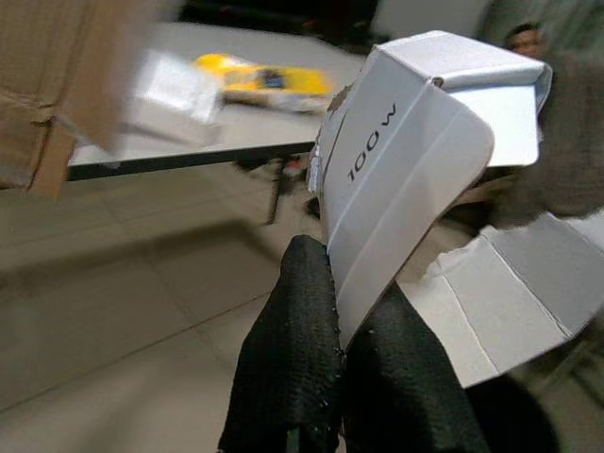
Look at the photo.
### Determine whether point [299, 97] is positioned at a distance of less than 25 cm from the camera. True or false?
False

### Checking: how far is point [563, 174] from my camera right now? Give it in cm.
About 102.0 cm.

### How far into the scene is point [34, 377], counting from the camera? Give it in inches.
The camera is 34.2 in from point [34, 377].

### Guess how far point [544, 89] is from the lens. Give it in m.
I'd say 0.068 m.

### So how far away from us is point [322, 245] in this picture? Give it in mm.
Looks like 82 mm.

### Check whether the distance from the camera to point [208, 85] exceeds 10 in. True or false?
True

